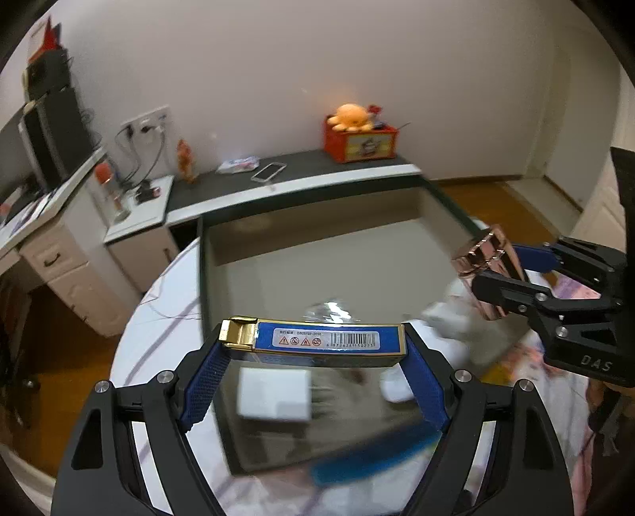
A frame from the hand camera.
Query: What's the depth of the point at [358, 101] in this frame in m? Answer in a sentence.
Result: Measured from the camera, the point at [358, 101] is 1.070 m away.
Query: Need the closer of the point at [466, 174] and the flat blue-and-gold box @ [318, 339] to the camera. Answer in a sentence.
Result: Of the two, the point at [466, 174] and the flat blue-and-gold box @ [318, 339], the one nearest the camera is the flat blue-and-gold box @ [318, 339].
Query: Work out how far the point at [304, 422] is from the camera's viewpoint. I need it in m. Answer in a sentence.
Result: From the lens, the point at [304, 422] is about 0.153 m away.
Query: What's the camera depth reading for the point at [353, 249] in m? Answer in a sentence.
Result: Along the camera's viewing axis, the point at [353, 249] is 0.272 m out.
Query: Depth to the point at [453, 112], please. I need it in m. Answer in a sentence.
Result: Relative to the camera, the point at [453, 112] sits at a depth of 1.250 m.
